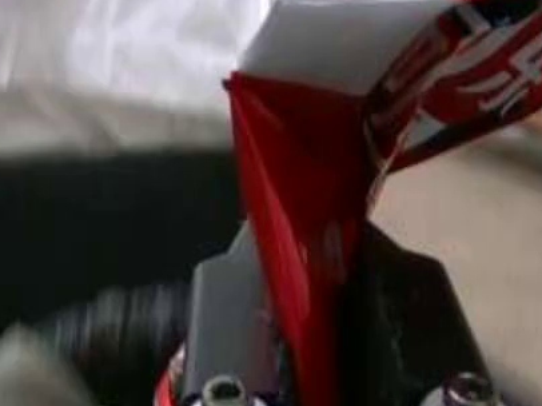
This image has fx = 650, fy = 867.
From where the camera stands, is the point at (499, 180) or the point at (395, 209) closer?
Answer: point at (395, 209)
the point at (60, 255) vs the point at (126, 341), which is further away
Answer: point at (60, 255)
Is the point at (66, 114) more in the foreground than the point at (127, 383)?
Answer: No
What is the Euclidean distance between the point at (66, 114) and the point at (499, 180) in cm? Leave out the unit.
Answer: 173.4
